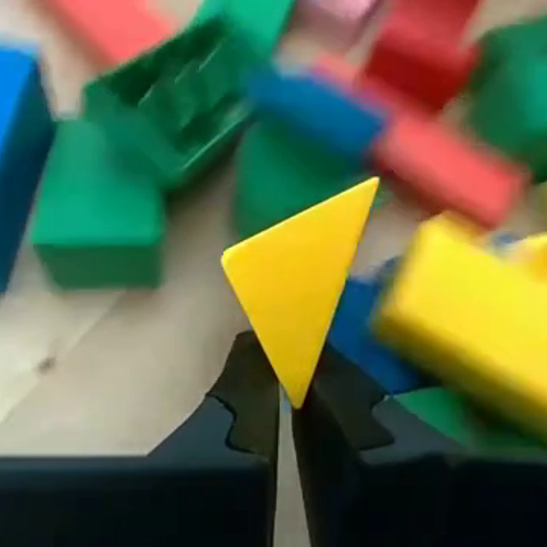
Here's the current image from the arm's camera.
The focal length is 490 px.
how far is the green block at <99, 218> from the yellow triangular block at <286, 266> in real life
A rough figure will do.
5 cm

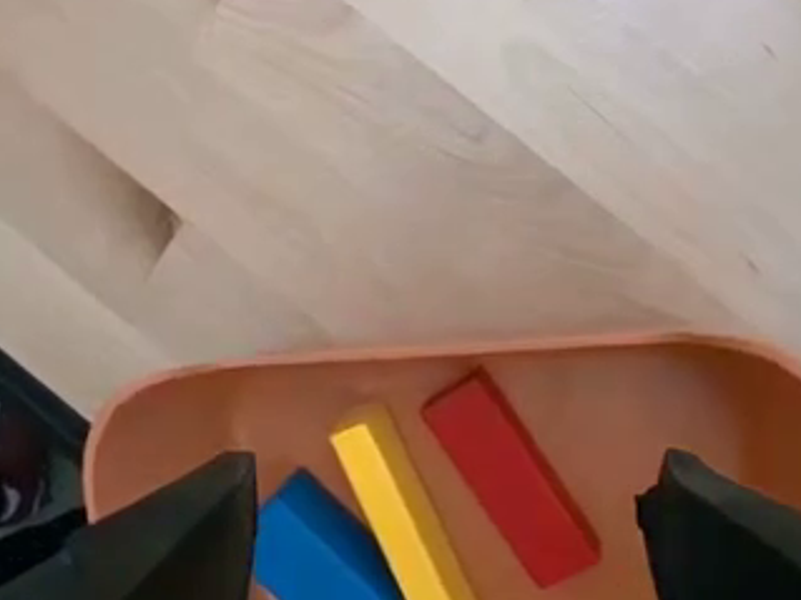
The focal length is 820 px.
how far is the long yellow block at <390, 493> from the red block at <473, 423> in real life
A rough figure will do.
4 cm

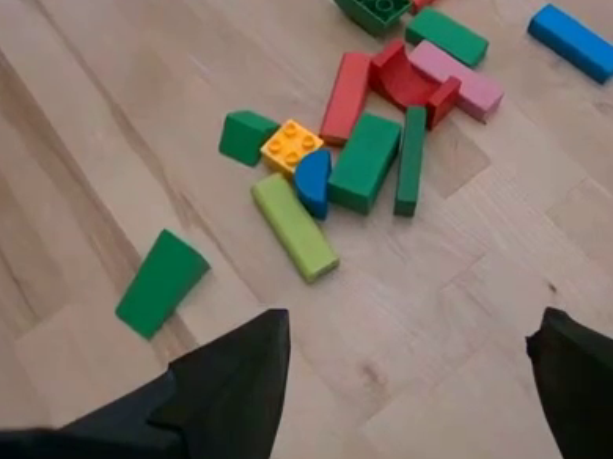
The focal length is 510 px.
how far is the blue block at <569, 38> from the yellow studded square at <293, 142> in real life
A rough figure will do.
23 cm

